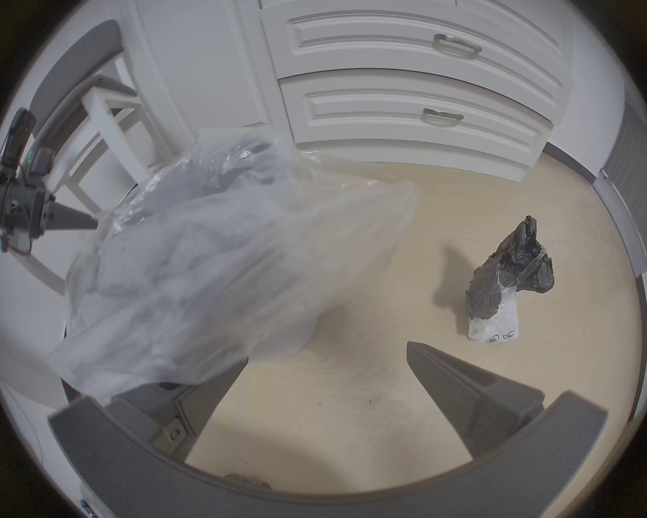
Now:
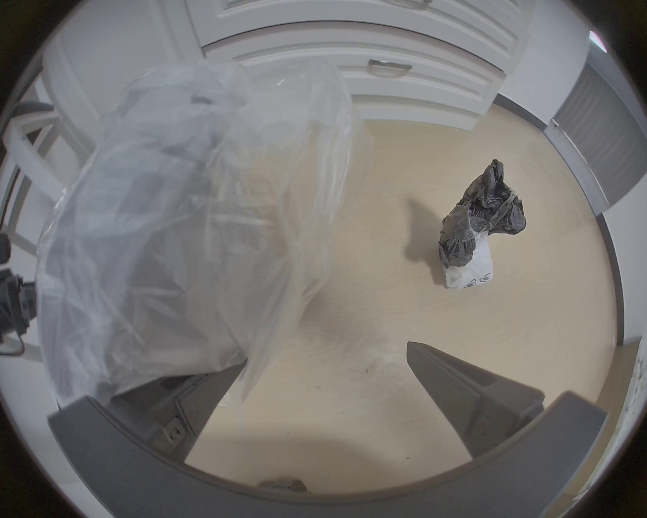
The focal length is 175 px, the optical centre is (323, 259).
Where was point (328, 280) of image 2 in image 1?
[355, 308]
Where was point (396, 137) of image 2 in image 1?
[444, 184]
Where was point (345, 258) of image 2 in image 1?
[376, 291]
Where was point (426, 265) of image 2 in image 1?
[452, 313]
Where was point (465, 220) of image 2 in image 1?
[494, 273]
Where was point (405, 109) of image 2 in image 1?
[456, 157]
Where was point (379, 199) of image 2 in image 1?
[418, 242]
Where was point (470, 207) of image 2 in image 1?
[500, 261]
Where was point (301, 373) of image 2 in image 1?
[308, 386]
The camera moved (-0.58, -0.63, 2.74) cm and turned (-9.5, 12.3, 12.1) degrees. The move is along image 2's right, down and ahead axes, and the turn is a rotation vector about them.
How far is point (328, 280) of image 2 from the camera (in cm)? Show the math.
In image 1: (355, 308)
Lens distortion: small
With the camera's turn undone = (355, 308) rotated by (9.5, -12.3, -12.1) degrees = (323, 274)
Parallax in y = 274 - 280 = -6 px, too small to triangulate
Estimated depth: about 27.5 cm
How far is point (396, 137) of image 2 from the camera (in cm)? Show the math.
In image 1: (444, 184)
Lens distortion: too large to triangulate
Estimated depth: about 38.9 cm
